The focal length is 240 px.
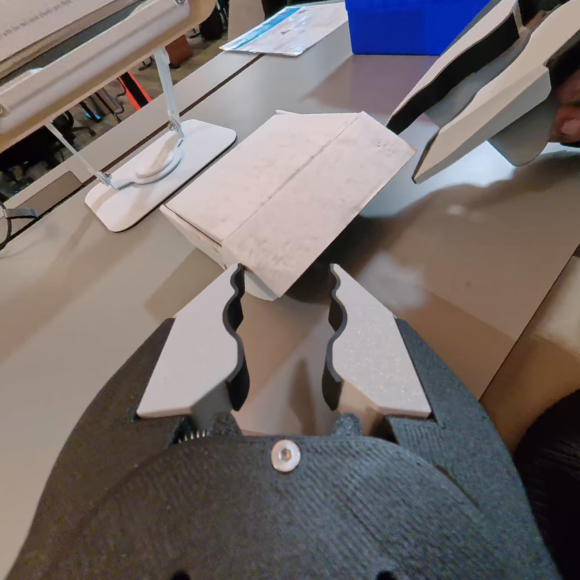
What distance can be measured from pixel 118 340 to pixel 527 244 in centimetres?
33.7

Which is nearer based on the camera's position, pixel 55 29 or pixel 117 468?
pixel 117 468

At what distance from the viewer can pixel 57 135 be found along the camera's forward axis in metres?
0.249

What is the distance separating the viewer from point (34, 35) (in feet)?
0.635

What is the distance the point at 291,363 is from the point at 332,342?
96 mm

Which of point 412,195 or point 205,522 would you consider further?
point 412,195

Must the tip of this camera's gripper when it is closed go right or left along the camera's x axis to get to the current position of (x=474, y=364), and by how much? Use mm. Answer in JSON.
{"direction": "right", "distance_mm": 109}

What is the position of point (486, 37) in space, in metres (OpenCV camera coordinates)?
(0.121, -0.155, 0.149)

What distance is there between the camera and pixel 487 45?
0.502 ft

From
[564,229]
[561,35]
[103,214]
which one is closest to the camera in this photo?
[561,35]

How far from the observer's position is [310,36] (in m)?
0.485

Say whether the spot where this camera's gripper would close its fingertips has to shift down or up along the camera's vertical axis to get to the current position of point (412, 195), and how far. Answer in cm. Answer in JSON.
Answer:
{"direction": "up", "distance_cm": 7.0}

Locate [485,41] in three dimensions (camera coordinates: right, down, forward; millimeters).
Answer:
(122, -154, 151)

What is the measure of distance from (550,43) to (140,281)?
1.091 ft

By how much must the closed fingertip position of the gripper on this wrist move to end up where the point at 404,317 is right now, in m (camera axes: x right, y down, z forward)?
(0.078, 0.033, 0.014)

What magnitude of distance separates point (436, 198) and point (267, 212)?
0.151m

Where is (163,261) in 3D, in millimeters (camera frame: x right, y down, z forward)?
(-137, -31, 264)

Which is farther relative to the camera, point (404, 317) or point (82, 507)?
point (404, 317)

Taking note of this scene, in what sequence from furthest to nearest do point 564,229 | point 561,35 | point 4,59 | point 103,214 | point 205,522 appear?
point 103,214 → point 4,59 → point 564,229 → point 561,35 → point 205,522

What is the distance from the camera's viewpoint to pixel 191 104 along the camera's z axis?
47.6 centimetres

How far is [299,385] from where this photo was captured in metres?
0.163

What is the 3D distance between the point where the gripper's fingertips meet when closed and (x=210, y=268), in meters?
0.117

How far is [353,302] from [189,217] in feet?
0.476

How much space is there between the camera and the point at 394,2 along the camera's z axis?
0.310 m

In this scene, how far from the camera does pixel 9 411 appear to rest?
0.216 metres

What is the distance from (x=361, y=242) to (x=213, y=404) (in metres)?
0.179

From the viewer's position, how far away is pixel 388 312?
95 millimetres
